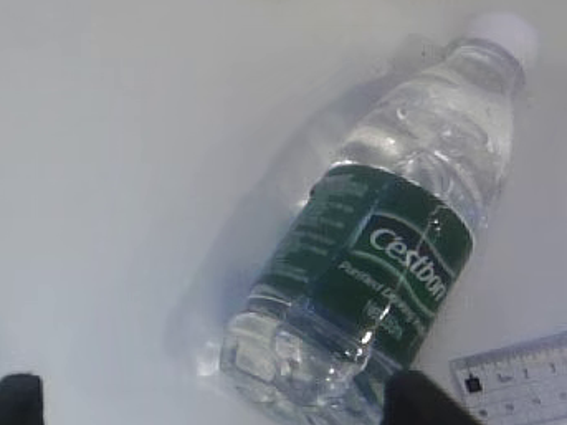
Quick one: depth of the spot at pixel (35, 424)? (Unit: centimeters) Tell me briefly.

Estimated at 10.7 centimetres.

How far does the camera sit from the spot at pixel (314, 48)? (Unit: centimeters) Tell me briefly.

Approximately 36.8 centimetres.

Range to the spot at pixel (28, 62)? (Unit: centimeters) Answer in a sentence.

Its depth is about 35.1 centimetres.

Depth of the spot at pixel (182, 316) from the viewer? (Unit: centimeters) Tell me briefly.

31.7 centimetres from the camera.

